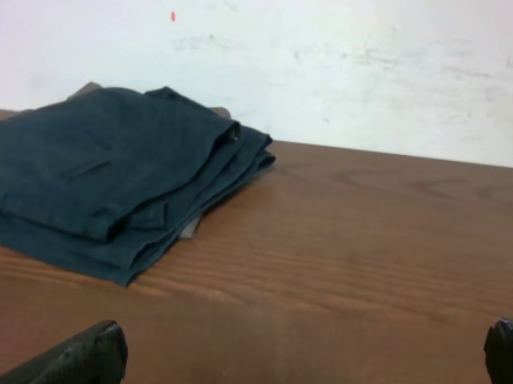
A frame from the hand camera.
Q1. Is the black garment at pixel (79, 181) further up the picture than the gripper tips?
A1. Yes.

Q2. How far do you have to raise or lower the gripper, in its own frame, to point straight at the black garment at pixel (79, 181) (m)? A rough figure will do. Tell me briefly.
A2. Move 0.07 metres down.

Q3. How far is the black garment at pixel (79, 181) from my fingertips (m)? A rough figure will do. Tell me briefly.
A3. About 0.35 metres from the black garment.

